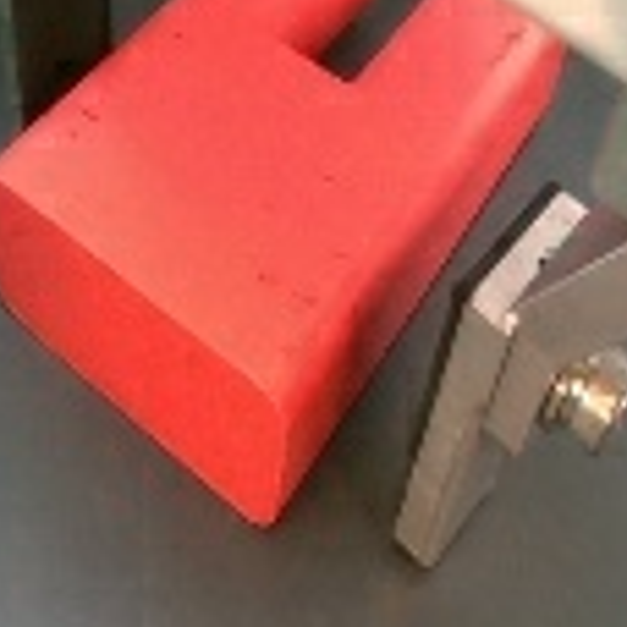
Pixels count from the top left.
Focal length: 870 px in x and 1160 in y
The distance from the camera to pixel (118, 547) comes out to 12.5 cm.
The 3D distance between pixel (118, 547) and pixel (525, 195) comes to 9.9 cm.
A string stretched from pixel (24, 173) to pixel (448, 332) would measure 6.8 cm.
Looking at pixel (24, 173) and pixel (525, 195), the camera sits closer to pixel (24, 173).
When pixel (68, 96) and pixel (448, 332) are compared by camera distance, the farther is pixel (68, 96).
